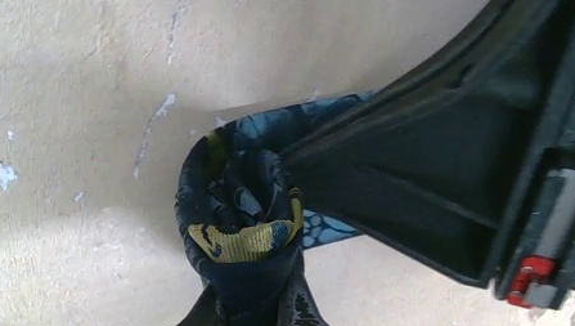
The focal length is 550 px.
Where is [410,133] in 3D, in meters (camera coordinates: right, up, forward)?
(0.036, 0.009, 0.162)

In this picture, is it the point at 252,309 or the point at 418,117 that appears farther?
the point at 418,117

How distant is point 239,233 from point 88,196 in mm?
81

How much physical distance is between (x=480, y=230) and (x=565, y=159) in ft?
0.127

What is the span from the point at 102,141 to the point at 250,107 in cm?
5.2

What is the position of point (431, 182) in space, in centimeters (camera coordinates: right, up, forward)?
(4.4, -0.6, 16.7)

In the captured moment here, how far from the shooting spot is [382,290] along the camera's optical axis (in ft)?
0.818

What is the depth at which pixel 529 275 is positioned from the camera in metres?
0.151

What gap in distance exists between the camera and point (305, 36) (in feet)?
0.661

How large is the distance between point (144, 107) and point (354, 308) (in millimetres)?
129

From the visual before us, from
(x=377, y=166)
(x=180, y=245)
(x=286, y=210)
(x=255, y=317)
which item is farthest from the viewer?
(x=180, y=245)

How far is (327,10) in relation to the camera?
0.203m

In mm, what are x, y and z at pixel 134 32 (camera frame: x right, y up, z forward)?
(-48, 41, 176)

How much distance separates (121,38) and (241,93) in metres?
0.044

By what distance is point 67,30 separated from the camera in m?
0.168

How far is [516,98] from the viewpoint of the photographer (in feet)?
0.456

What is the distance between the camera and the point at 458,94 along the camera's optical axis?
144mm

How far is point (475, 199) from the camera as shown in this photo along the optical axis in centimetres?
16.1

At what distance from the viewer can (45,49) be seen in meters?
0.166

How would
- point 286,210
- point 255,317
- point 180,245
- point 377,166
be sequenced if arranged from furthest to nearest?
point 180,245 → point 377,166 → point 286,210 → point 255,317

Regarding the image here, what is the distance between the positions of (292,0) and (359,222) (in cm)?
8.0

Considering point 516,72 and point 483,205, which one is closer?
point 516,72

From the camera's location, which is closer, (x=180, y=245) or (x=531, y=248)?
(x=531, y=248)
